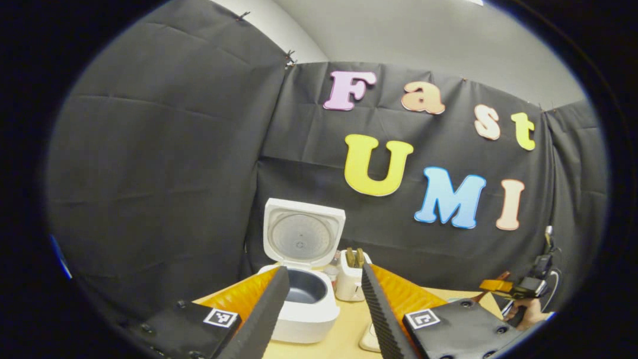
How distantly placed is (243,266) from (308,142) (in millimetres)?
1025

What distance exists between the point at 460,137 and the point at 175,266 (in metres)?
1.662

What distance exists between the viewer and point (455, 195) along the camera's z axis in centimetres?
78.3

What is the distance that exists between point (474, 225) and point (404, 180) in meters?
0.491

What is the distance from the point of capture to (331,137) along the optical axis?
1.091m

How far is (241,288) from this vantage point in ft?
0.320

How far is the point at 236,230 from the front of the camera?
1.047m

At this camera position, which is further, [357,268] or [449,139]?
[449,139]

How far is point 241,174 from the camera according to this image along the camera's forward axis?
1076 mm

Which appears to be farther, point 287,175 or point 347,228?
point 287,175

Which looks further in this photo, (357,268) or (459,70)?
(459,70)

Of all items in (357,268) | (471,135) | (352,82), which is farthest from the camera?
(352,82)

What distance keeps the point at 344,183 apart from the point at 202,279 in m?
1.047

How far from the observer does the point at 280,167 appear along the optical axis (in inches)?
46.21

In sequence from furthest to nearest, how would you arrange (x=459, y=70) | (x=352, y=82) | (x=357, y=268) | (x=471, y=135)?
(x=459, y=70) > (x=352, y=82) > (x=471, y=135) > (x=357, y=268)

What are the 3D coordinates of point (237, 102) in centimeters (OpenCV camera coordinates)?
(-48.8, -52.5, 97.5)

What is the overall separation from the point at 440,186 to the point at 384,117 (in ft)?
1.747

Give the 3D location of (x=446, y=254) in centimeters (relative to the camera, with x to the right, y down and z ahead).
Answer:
(67.6, 44.9, 76.9)

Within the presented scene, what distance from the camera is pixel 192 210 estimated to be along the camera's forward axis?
0.781 metres

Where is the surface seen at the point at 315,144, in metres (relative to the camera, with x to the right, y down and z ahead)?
(-0.020, -0.239, 1.120)

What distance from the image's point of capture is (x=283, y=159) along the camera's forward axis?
1177mm

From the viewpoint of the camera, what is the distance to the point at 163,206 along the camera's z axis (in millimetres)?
633

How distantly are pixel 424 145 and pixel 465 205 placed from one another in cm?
42.0
